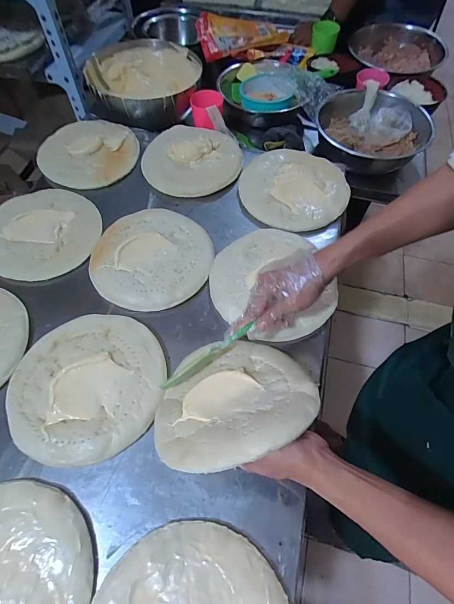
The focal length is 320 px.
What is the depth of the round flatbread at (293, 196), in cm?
61.8
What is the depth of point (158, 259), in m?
0.52
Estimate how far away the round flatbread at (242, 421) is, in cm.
38.5
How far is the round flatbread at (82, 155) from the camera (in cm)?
67.5
